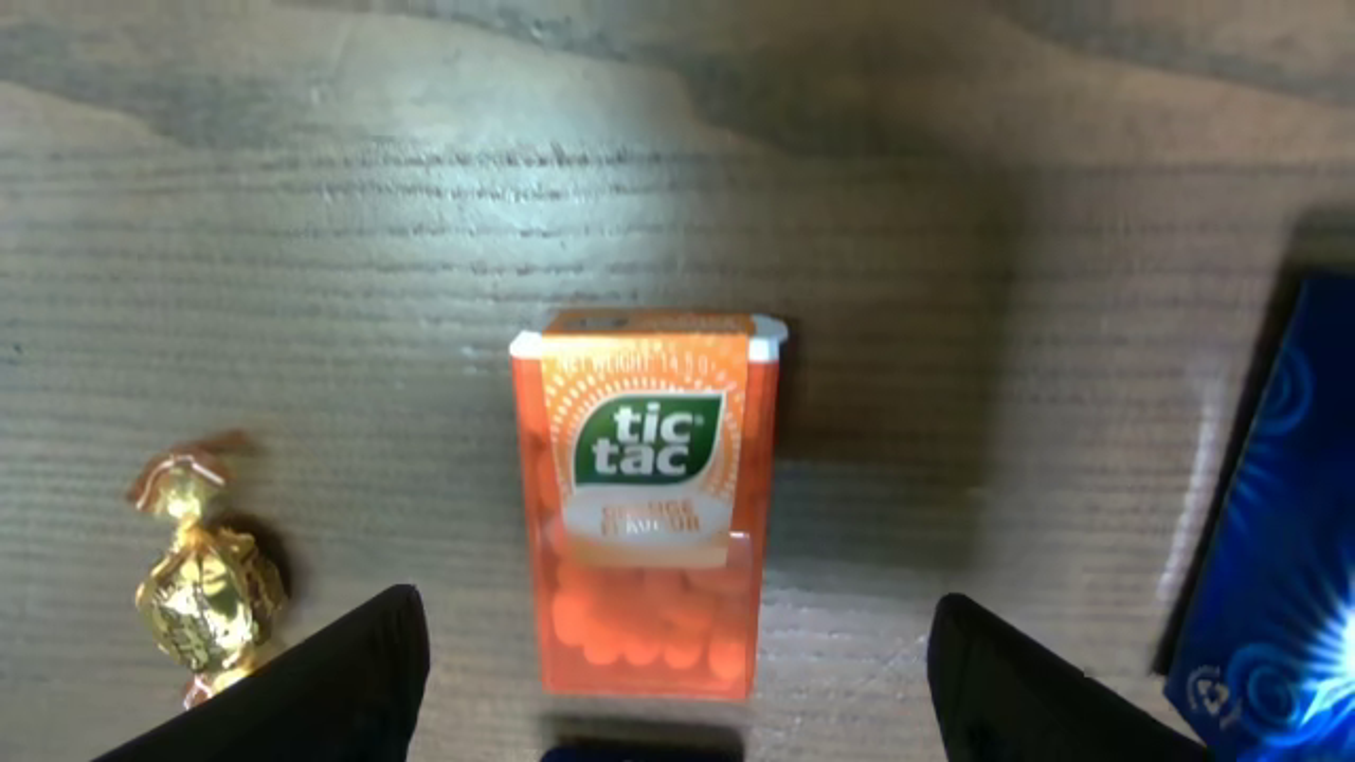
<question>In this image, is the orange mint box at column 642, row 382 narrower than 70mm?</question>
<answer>Yes</answer>
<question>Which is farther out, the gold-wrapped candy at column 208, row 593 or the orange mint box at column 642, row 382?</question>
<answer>The gold-wrapped candy is further away.</answer>
